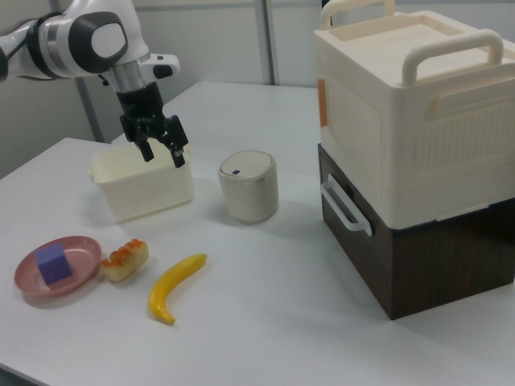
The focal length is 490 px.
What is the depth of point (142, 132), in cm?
94.2
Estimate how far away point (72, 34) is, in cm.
72.0
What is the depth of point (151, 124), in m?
0.910
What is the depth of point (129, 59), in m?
0.827
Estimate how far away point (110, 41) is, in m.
0.759
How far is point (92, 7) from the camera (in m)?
0.754
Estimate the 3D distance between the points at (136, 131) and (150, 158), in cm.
7.7
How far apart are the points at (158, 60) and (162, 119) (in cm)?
10.7
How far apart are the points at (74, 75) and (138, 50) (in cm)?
12.1
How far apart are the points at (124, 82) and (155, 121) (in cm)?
9.1
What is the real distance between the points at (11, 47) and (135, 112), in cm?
21.8
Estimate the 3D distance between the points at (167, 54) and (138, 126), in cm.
14.6
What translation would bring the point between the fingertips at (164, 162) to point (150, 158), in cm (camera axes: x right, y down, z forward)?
-3.4, -0.8, 2.5
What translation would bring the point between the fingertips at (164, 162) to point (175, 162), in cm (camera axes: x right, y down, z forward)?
2.8, 0.3, -4.2
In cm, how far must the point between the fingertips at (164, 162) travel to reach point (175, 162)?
5.3
